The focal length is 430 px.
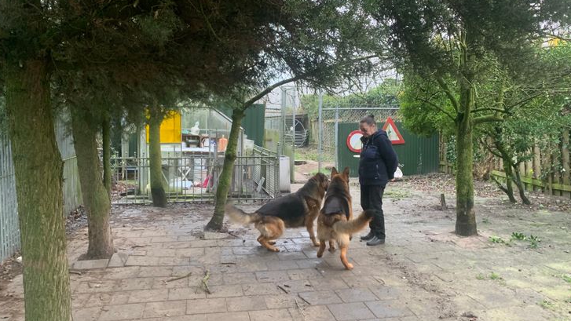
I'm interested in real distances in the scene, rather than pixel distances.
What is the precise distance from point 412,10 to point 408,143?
13181 mm

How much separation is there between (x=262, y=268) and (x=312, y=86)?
7.88 feet

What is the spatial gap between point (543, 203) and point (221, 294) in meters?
8.62

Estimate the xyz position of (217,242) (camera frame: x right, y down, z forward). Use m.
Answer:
(-1.03, 1.26, 6.61)

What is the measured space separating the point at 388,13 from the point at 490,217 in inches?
268

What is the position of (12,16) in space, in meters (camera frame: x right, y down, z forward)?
(-1.39, -0.73, 2.23)

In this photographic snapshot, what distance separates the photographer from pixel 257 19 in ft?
10.0

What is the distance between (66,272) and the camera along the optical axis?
266cm

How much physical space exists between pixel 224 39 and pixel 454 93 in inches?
251

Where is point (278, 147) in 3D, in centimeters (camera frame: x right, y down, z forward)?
(-17, -30, 1039)

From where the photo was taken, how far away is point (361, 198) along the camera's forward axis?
6.61 meters

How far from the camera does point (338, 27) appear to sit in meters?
2.59

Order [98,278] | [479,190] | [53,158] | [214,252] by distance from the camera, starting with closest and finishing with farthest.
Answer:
[53,158] < [98,278] < [214,252] < [479,190]

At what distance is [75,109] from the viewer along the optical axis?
16.0 ft

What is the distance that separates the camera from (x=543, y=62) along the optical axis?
448cm

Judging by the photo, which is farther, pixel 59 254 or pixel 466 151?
pixel 466 151

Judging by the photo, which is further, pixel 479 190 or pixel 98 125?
pixel 479 190

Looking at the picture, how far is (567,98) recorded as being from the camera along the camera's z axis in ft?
26.9

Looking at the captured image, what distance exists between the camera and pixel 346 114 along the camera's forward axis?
20.6 meters

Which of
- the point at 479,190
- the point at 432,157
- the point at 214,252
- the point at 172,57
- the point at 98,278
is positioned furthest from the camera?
the point at 432,157

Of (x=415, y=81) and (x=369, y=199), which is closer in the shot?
(x=415, y=81)

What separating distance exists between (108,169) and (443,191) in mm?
9355

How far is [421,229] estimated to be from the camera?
7.53m
